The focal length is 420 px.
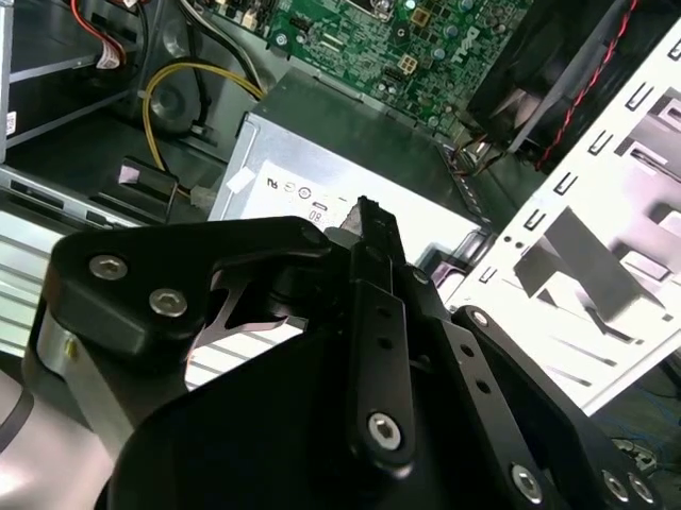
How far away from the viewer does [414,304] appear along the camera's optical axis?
0.114m

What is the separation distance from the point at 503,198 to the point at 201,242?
20.7 cm

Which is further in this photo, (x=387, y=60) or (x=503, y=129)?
(x=387, y=60)

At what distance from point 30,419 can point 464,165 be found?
0.449 meters

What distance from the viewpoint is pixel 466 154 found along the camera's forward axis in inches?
11.51

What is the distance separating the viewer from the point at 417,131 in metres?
0.348

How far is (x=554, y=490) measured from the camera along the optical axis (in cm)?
6.7

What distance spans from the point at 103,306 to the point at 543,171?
202mm

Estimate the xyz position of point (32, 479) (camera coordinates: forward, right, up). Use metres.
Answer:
(0.370, -0.272, -0.203)

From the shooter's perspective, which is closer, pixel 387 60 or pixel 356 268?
pixel 356 268

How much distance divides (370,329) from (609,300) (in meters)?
0.263

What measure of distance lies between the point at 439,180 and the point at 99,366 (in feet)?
0.727

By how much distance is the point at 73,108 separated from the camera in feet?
0.879

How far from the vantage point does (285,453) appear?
0.064m

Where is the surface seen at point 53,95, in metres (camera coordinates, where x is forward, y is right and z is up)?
(0.241, -0.165, 0.091)

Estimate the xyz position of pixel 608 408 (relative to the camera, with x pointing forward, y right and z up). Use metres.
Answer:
(1.703, 1.098, -0.643)

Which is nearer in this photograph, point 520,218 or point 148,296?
point 148,296

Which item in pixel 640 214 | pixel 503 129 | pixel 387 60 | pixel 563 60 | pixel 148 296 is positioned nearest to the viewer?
pixel 148 296

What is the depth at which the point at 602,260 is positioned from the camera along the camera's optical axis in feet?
1.009

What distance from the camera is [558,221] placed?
37.5 cm

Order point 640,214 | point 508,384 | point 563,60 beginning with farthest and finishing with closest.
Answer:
point 640,214 > point 563,60 > point 508,384

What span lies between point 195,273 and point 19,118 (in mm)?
207

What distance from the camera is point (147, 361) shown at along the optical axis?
0.072 meters
